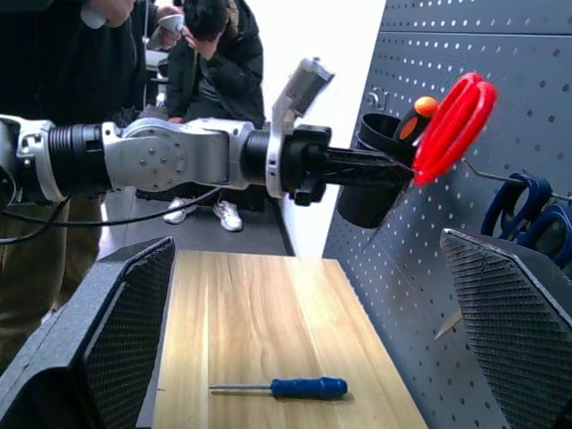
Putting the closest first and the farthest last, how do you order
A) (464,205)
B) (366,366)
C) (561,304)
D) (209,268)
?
1. (561,304)
2. (464,205)
3. (366,366)
4. (209,268)

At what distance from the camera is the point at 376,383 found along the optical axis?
0.464 m

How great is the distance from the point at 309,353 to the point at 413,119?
304 millimetres

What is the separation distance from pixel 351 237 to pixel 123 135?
47.3cm

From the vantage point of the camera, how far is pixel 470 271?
0.308ft

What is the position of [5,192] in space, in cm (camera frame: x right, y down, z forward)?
(-21.0, -1.6, 28.3)

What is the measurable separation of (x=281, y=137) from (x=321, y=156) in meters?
0.037

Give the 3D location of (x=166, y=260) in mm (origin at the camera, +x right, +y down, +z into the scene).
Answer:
(-29, 11, 93)

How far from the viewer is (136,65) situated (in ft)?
2.916

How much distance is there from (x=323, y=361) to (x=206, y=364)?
0.143 meters

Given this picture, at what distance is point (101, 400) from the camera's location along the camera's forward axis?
0.200 ft

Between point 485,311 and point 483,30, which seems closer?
point 485,311

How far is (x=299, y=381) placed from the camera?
426mm

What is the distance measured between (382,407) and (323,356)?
0.091 meters

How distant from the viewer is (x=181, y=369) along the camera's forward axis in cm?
43.5

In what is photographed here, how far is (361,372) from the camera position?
1.564 ft

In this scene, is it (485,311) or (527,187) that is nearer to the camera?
(485,311)

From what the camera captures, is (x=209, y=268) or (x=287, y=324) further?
(x=209, y=268)

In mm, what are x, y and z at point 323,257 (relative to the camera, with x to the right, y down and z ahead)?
(81, 91, 842)

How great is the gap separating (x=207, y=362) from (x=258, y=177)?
0.240 meters

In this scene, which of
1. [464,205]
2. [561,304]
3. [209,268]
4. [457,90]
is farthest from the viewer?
[209,268]

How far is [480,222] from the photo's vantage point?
1.216 feet

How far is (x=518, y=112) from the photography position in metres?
0.337
